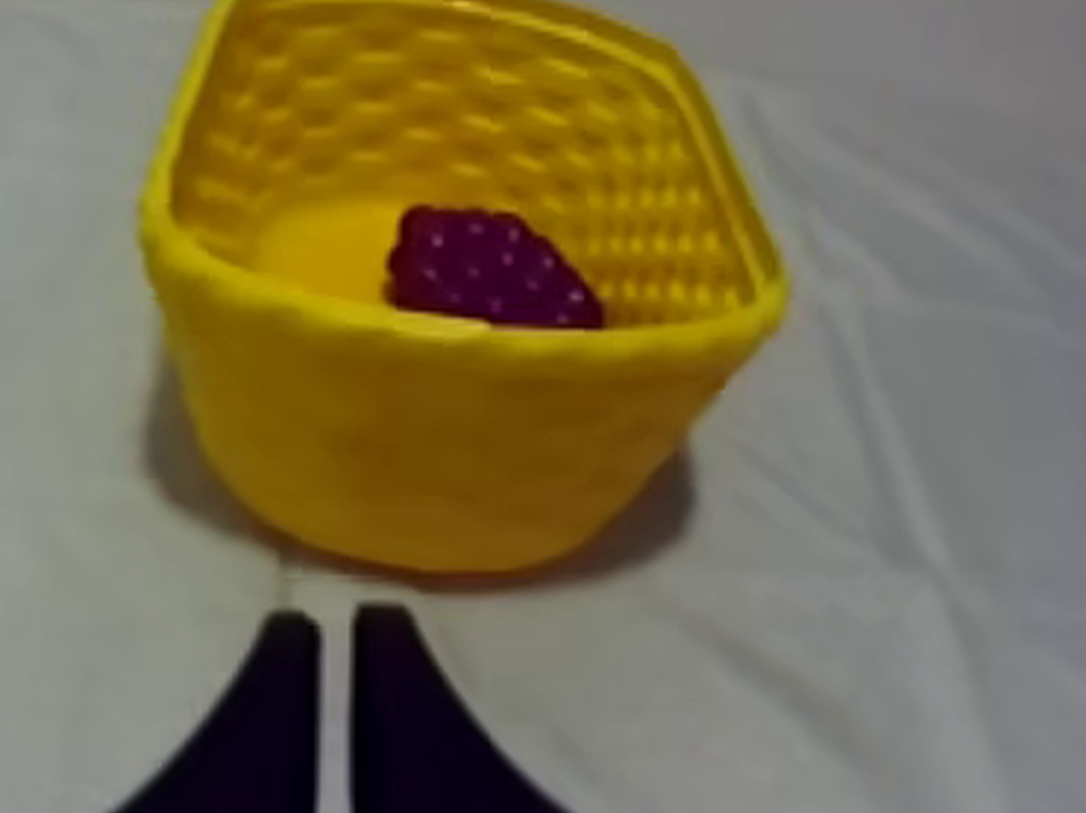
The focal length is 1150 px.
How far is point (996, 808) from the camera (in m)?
0.30
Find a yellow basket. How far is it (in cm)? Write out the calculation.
Position in the image: (421, 447)
Edge pixels: (142, 202), (749, 354)
Apparent size = √((749 − 142)² + (354 − 202)²) = 626 px
Real size ≈ 16.1 cm
Distance = focal length × real size / apparent size = 1150 × 16.1 / 626 = 29.6 cm
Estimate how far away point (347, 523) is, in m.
0.33
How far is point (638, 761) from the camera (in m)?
0.30
